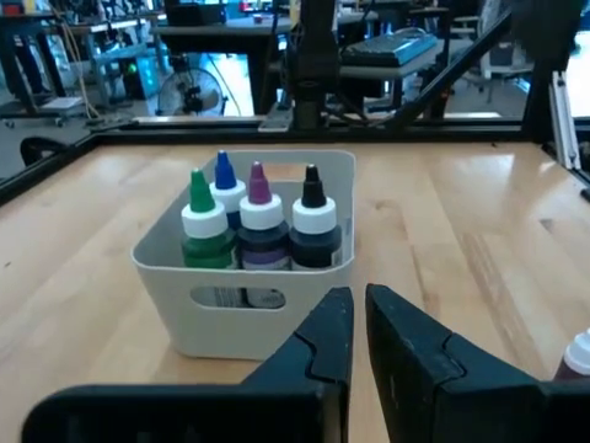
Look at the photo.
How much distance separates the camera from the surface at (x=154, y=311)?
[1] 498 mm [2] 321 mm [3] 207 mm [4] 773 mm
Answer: 2
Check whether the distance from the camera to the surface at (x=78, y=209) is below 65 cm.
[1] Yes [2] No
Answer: 1
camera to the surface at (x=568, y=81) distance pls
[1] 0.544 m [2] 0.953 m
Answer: 1
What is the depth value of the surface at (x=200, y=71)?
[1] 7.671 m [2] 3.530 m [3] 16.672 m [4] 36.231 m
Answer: 2
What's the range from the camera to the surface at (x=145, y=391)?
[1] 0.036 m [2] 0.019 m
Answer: 1
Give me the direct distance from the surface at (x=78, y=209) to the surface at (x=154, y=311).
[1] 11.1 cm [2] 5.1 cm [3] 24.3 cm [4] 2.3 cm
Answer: 3
